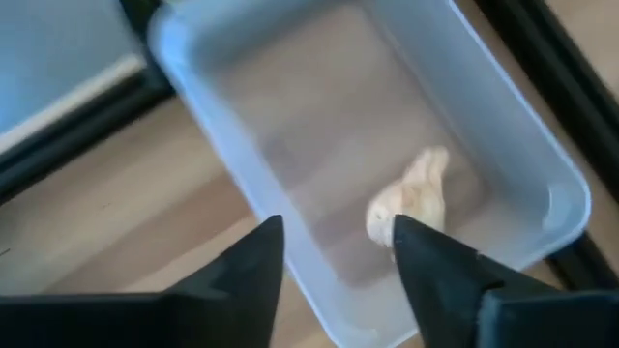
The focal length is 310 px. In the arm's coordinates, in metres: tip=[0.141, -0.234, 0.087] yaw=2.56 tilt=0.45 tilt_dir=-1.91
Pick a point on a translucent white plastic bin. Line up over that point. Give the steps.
Translucent white plastic bin: pixel (325, 85)
Where the gripper would land: (349, 215)
Error right in the image: about -0.015 m
Error up in the image: about 0.086 m
Image right, in the arm's axes = (cos(yaw), sin(yaw)) = (cos(2.56), sin(2.56)) = (-0.836, 0.549)
Image up, in the arm's axes = (-sin(yaw), cos(yaw)) = (-0.549, -0.836)
Move = error right * image right + error up * image up = -0.015 * (-0.836, 0.549) + 0.086 * (-0.549, -0.836) = (-0.035, -0.080) m
Goal = tip + move = (0.141, -0.234) + (-0.035, -0.080) = (0.106, -0.314) m
Distance to move = sqrt((-0.035)^2 + (-0.080)^2) = 0.087 m
Lined up before the move (within 0.02 m)? 0.087 >= 0.02, so no
